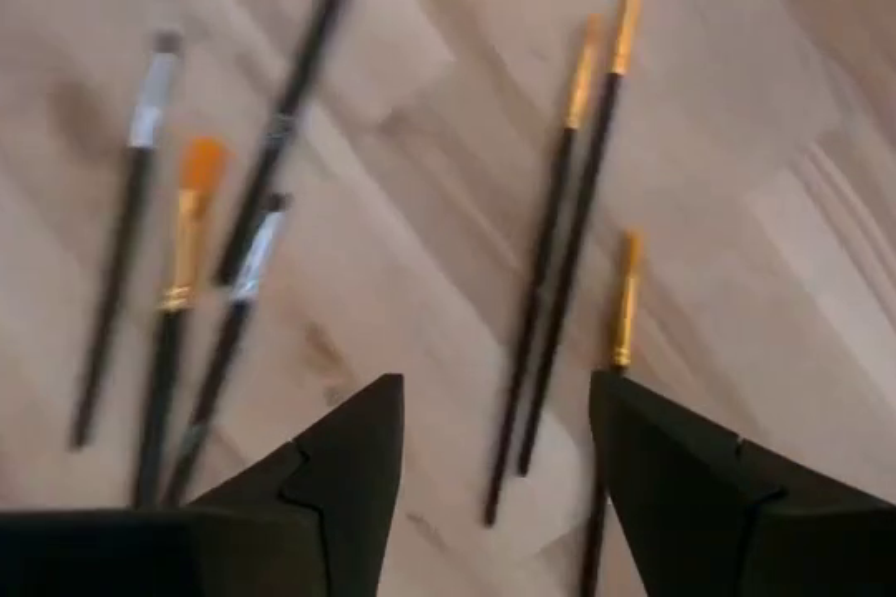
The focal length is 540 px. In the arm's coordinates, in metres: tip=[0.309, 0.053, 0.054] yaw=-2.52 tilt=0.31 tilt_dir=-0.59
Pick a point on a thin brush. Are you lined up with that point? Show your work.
Thin brush: pixel (166, 43)
Where the gripper would land: (512, 341)
Offset right in the picture: about -0.111 m
Offset up in the picture: about 0.097 m
Picture right, in the arm's axes = (cos(yaw), sin(yaw)) = (cos(-2.52), sin(-2.52)) = (-0.813, -0.582)
Picture up, in the arm's axes = (-sin(yaw), cos(yaw)) = (0.582, -0.813)
Move = offset right * picture right + offset up * picture up = -0.111 * (-0.813, -0.582) + 0.097 * (0.582, -0.813) = (0.147, -0.014) m
Target = tip + move = (0.309, 0.053) + (0.147, -0.014) = (0.456, 0.039) m
Distance to move = sqrt(0.147^2 + (-0.014)^2) = 0.148 m
Lined up (within 0.02 m)? 0.148 >= 0.02, so no
